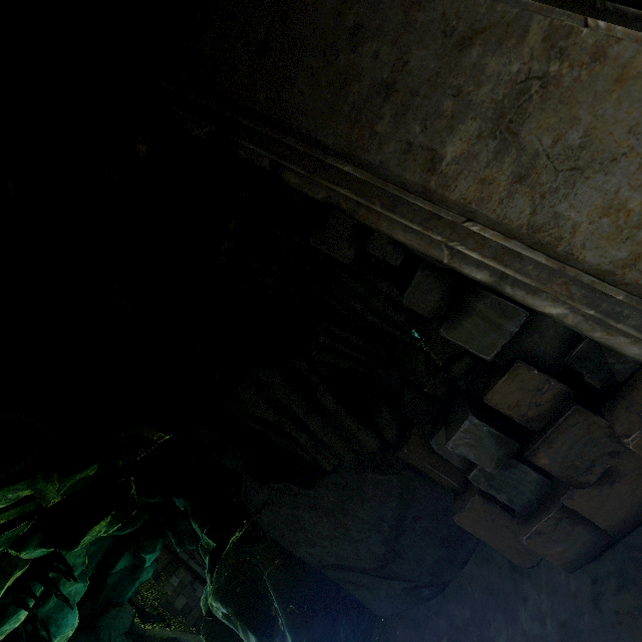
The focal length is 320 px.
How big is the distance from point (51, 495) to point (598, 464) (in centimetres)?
1285

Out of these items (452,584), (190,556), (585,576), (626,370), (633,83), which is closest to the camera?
(633,83)

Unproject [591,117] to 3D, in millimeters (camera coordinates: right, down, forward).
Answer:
(696, -523, 827)

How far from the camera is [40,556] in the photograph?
1181cm

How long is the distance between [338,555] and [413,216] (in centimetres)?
435

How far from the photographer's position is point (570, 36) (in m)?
0.80

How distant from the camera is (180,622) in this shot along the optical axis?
25.6m

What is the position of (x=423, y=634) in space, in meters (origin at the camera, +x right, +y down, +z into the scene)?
(1.13, 3.45, 3.53)

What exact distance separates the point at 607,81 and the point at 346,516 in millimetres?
4123

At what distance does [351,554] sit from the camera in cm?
390

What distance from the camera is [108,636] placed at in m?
18.9

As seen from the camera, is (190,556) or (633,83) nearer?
(633,83)

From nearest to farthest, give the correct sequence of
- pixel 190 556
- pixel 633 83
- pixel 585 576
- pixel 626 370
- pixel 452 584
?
pixel 633 83 < pixel 626 370 < pixel 585 576 < pixel 452 584 < pixel 190 556

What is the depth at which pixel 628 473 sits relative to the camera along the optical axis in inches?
73.9

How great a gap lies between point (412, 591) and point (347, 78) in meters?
4.85

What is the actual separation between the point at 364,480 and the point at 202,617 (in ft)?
110

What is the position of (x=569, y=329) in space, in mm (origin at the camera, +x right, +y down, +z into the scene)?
(1464, 50, 1893)

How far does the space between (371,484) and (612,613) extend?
6.51 ft

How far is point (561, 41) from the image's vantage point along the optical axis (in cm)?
81

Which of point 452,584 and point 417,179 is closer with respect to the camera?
point 417,179

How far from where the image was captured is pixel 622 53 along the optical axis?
2.55ft

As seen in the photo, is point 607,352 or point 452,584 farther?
point 452,584

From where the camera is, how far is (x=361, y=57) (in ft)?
3.25
